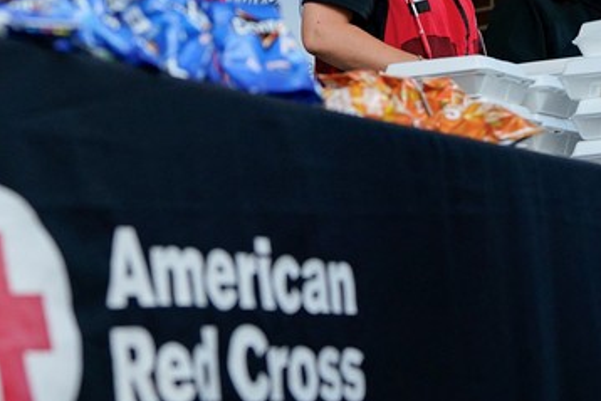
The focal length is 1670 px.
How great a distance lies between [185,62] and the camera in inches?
70.1

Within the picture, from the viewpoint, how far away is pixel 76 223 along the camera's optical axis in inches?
59.8

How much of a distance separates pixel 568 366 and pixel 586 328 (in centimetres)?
8

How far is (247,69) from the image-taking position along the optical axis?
189cm

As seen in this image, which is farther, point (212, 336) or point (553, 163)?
point (553, 163)

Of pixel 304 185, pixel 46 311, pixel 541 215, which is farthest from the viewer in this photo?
pixel 541 215

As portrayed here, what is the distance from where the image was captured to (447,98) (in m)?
2.38

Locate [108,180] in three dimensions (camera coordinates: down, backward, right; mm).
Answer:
(-19, -1566, -180)

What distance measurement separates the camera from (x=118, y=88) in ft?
5.24

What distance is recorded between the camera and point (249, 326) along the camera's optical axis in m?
1.71

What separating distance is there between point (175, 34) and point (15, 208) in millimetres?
392

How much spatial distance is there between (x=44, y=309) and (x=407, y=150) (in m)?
0.70

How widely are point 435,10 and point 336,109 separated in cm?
139

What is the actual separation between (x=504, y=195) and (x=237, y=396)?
66 centimetres

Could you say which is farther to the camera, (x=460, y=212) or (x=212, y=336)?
(x=460, y=212)

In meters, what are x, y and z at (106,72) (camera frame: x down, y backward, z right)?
(-0.12, -1.59, -0.18)

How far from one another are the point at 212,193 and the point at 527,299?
26.4 inches

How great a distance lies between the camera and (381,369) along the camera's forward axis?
6.32 ft

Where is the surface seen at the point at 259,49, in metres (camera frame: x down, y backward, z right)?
(-0.18, -1.94, -0.05)

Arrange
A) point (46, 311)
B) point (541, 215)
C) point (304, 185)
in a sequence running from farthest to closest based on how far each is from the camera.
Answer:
1. point (541, 215)
2. point (304, 185)
3. point (46, 311)

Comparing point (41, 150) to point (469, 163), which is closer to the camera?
point (41, 150)

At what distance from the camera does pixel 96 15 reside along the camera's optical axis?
165cm

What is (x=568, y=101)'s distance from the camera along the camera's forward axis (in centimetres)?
304
